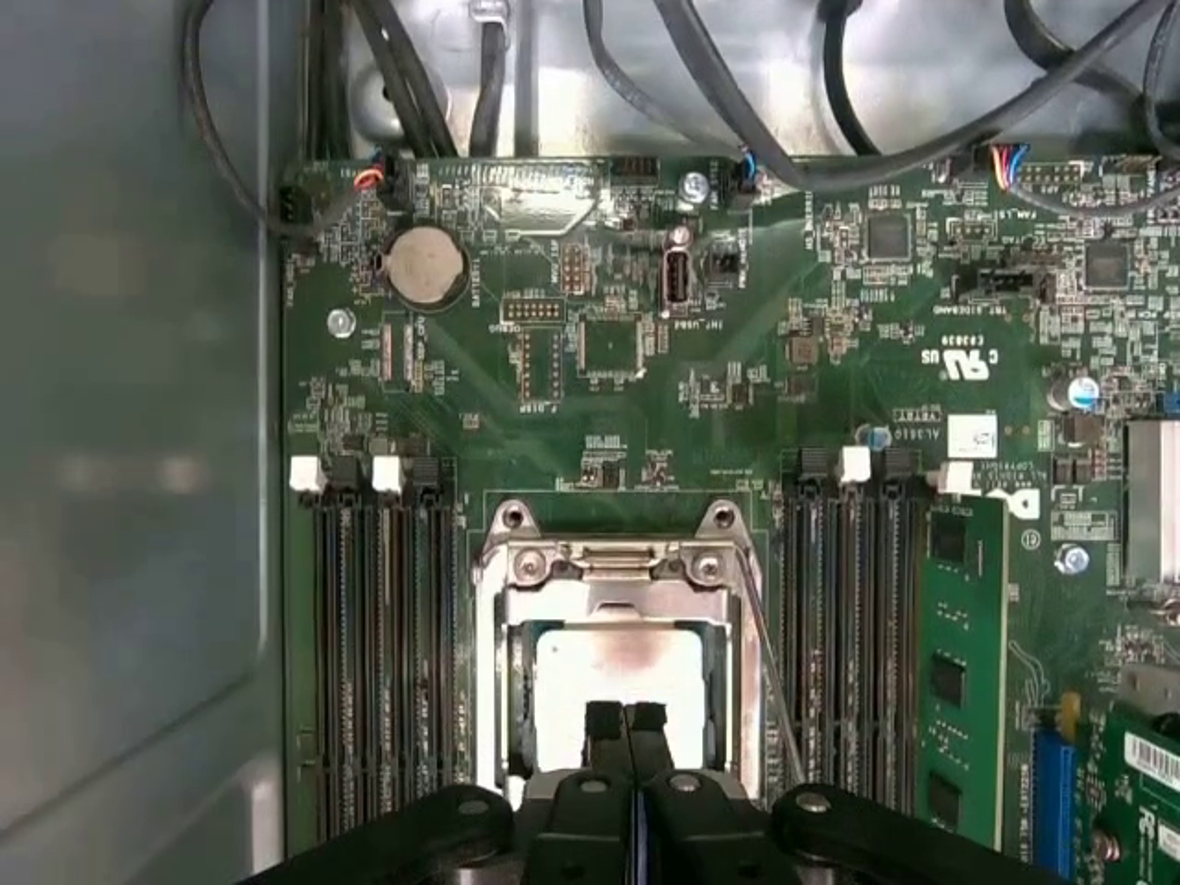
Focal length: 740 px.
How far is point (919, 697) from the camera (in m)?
0.187
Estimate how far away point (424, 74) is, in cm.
20.5
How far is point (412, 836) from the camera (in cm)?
9.8
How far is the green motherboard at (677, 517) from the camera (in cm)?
19.8
